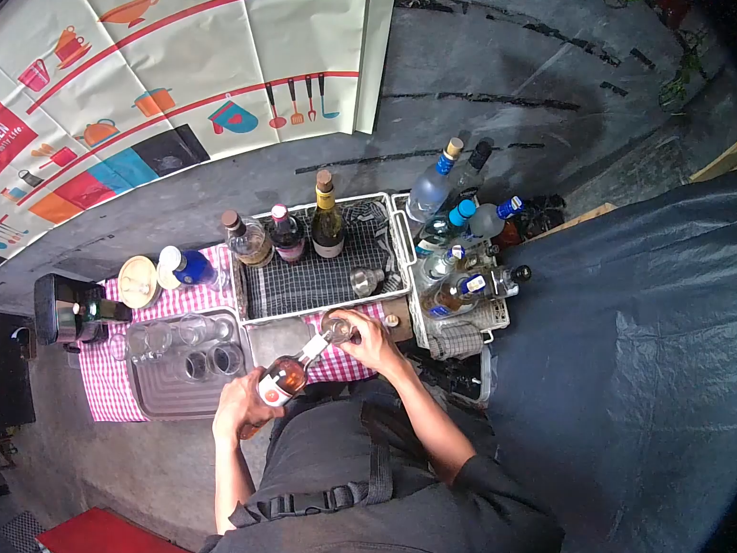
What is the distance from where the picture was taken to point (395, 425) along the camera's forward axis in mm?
446

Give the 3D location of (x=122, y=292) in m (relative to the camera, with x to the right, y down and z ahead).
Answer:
(-0.727, 0.045, 0.646)

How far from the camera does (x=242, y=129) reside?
380mm

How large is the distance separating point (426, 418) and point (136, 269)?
0.855 meters

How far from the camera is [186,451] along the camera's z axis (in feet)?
4.041

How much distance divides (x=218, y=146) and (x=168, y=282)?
471mm

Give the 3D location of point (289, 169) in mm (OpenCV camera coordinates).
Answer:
(-153, -213, 541)

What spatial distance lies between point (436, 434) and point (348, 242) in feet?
1.673

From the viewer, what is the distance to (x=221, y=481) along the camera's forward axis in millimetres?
348

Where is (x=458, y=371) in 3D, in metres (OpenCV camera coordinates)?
(0.313, 0.320, 0.934)

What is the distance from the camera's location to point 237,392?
0.446 metres

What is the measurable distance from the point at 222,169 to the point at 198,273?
0.850 ft

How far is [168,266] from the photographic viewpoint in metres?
0.500

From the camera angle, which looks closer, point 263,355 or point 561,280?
point 561,280

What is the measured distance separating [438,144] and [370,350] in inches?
17.20

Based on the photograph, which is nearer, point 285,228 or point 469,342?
point 285,228

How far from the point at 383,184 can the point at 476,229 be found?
0.254m

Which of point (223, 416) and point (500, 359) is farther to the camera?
point (500, 359)

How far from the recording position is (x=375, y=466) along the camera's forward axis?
0.268 meters

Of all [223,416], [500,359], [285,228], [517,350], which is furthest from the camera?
[500,359]

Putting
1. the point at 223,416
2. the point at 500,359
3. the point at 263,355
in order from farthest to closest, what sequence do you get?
the point at 500,359
the point at 263,355
the point at 223,416

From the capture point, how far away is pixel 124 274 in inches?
26.35

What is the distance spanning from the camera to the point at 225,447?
1.233 ft
